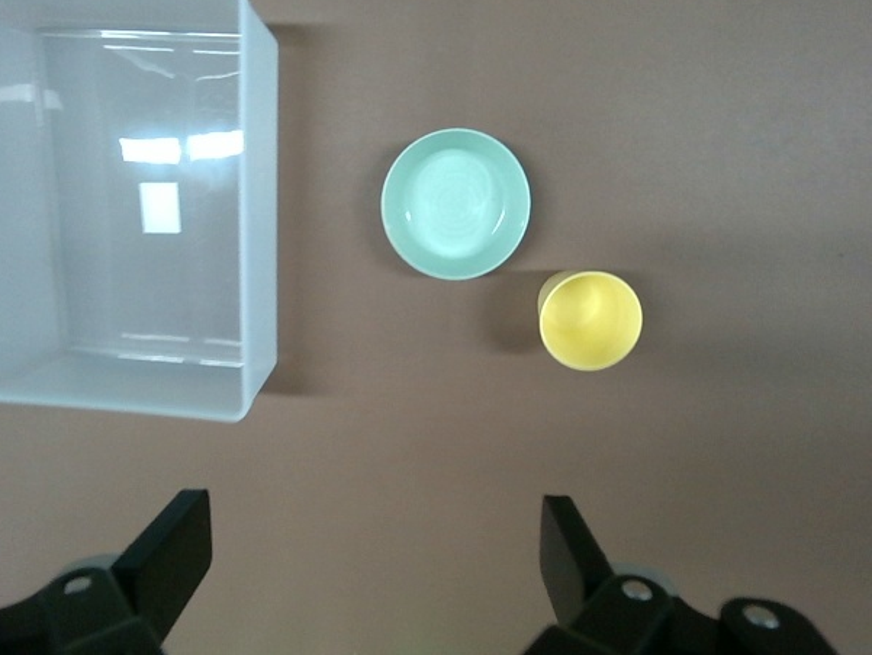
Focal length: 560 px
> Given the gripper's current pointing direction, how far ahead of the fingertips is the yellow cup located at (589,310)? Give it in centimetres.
34.0 cm
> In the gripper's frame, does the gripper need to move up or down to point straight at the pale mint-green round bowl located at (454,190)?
up
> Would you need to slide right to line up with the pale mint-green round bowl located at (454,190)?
yes
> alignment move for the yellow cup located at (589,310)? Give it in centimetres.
16.7 cm right / 3.5 cm up
